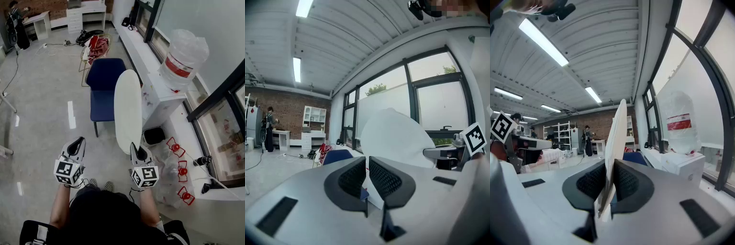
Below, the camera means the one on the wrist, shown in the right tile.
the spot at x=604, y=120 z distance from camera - 4.36 m
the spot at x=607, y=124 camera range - 4.30 m
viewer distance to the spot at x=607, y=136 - 4.24 m
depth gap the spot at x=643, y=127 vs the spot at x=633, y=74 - 0.72 m
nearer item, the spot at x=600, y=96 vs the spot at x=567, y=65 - the spot at x=567, y=65
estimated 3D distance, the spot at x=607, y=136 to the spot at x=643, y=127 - 2.13 m
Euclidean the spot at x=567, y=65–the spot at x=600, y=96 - 2.14 m
